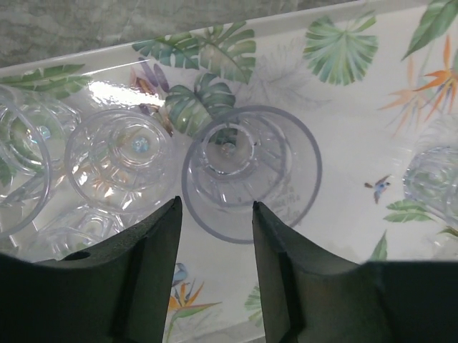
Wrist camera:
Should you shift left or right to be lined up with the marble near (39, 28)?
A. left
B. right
A
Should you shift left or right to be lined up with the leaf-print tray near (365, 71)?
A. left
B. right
B
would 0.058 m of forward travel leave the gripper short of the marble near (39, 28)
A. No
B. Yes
B
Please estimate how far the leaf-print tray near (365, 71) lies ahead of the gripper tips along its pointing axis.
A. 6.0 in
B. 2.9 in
A
